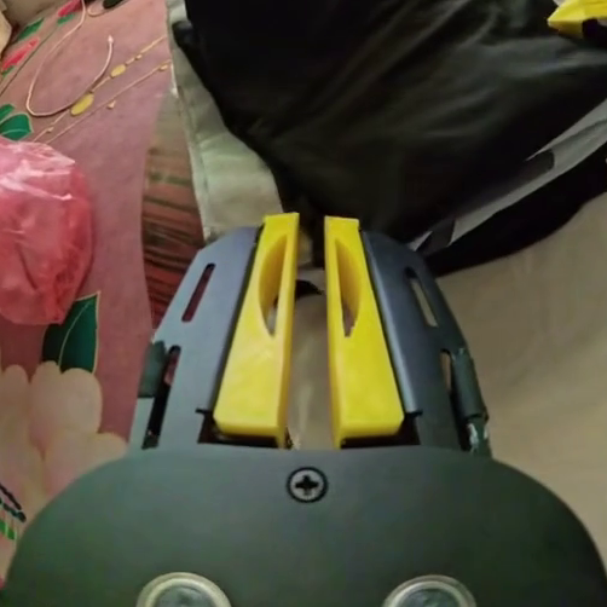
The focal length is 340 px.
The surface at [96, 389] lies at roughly 14.0 inches from the camera.
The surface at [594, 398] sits 8.0 inches from the camera.
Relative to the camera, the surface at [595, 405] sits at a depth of 8.0 inches.
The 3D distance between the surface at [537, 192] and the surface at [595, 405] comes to 6.8 inches.
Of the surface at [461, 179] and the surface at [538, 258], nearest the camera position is the surface at [461, 179].
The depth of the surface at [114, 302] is 14.8 inches.
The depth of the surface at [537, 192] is 8.2 inches.
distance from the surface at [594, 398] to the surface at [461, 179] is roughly 8.1 inches
